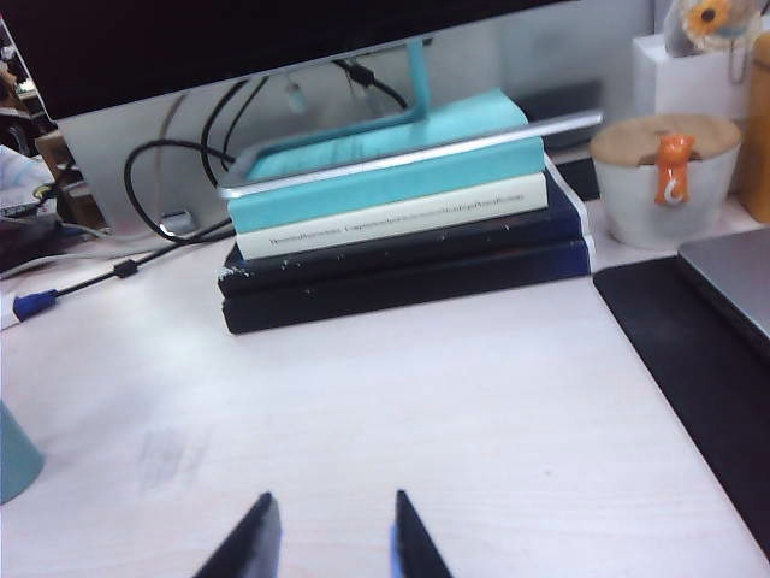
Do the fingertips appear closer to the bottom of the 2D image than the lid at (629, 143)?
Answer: yes
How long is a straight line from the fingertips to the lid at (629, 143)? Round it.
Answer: 40 cm
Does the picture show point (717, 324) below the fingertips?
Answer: no
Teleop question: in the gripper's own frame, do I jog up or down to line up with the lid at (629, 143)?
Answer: down
